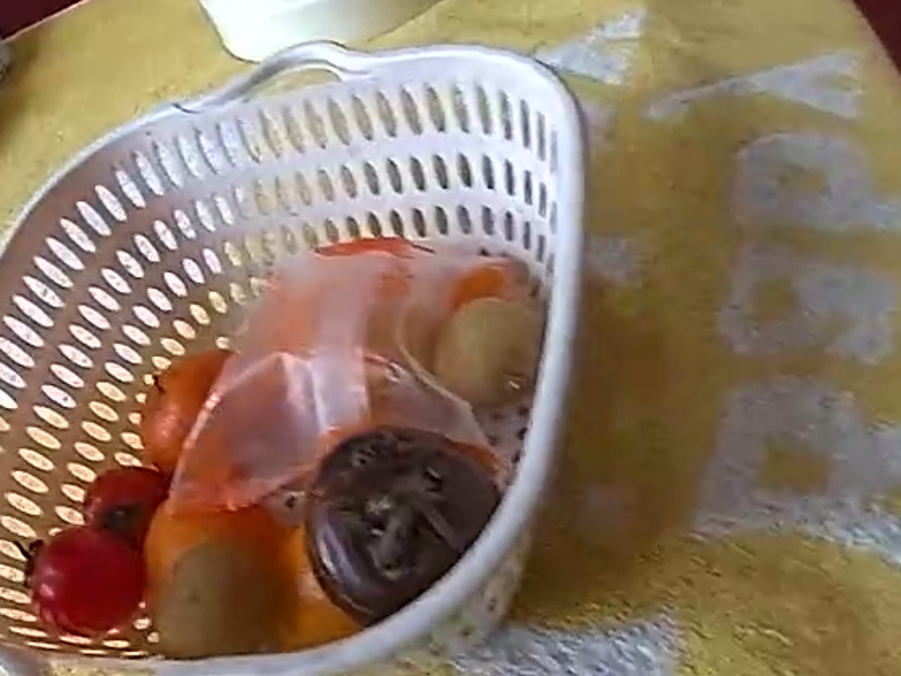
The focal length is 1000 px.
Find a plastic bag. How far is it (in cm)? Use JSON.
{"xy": [331, 349], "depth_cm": 21.8}
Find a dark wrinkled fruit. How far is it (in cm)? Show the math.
Location: (404, 500)
Endpoints: (318, 581), (456, 443)
Size in pixels = √((456 − 318)² + (581 − 443)²) = 195 px
Actual size ≈ 3.8 cm
Depth = focal length × actual size / size in pixels = 1000 × 3.8 / 195 = 19.5 cm
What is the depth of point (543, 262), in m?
0.253
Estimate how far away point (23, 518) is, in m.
0.241
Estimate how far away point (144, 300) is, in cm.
28.4
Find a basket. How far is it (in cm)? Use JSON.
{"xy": [162, 231], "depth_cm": 28.1}
